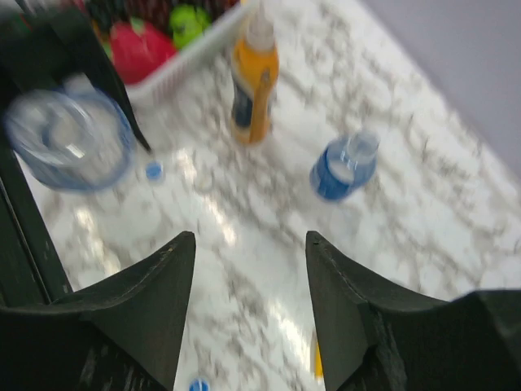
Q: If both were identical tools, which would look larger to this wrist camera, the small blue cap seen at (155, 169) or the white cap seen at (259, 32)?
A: The white cap.
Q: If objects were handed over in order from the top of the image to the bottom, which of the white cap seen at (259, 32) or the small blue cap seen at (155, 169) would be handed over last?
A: The small blue cap.
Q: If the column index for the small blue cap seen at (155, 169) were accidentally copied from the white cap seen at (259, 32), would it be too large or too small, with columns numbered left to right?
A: Too large.
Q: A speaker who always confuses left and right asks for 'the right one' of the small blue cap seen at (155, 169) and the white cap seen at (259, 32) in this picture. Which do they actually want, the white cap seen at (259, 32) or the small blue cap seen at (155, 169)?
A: The small blue cap.
